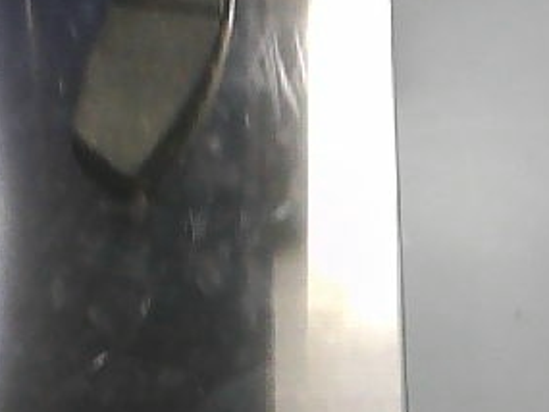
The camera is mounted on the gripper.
Q: What's the distance from my viewpoint to pixel (459, 341) in cm? No need to be exact.
A: 100
Q: Give the depth of pixel (234, 16) relative to the camera. [cm] No need to be exact.
A: 28
Q: I need to know: is pixel (4, 83) over 14 centimeters from the camera? Yes or no?
A: yes
Q: How far away from the viewer does pixel (39, 124) sit in cm? No need to be exact.
A: 27
Q: Estimate how far from the lens pixel (139, 272) is. [cm] No need to be exact.
A: 26
Q: Distance from camera to pixel (380, 314): does it exceed 50 centimeters? Yes or no?
A: no
Q: Report the depth value at pixel (237, 195). [cm] No need to be exact.
A: 26
